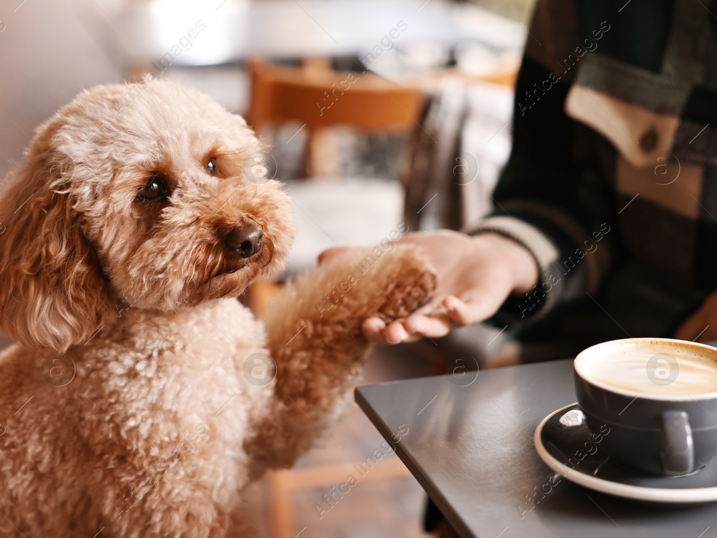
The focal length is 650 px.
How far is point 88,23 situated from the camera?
3.19 metres

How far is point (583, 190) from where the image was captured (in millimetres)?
1273

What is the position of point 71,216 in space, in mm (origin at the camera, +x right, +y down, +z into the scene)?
(-317, -58, 719)

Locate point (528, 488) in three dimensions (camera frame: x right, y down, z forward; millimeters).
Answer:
(128, 165, 488)

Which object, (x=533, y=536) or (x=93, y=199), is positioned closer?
(x=533, y=536)

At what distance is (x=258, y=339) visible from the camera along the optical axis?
2.82 ft

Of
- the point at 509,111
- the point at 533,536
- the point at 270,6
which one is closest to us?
the point at 533,536

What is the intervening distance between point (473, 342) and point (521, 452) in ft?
2.78

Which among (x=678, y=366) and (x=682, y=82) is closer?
(x=678, y=366)

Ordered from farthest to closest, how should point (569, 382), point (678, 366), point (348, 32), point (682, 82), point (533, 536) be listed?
point (348, 32), point (682, 82), point (569, 382), point (678, 366), point (533, 536)

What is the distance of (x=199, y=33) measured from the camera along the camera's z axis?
288 cm

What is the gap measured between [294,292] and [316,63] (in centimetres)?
321

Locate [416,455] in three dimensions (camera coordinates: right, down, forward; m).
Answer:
(0.05, 0.15, 0.53)

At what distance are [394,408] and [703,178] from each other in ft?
2.55

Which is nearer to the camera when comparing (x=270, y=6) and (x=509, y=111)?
(x=509, y=111)

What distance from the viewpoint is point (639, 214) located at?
1.20 m

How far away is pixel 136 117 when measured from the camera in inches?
28.5

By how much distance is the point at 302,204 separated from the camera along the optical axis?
2030 millimetres

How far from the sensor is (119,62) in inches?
110

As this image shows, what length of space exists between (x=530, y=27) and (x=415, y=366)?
1420 millimetres

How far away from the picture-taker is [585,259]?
45.5 inches

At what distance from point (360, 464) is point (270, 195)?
3.94ft

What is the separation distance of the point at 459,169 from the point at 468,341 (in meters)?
0.66
